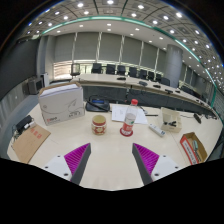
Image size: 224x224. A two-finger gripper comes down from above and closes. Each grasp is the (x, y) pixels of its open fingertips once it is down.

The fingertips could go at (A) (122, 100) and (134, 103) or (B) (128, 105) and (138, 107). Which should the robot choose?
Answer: B

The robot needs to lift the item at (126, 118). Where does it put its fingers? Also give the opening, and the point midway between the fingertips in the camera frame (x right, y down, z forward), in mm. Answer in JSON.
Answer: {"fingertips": [[126, 103], [139, 107]], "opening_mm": 68, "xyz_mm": [104, -28, 428]}

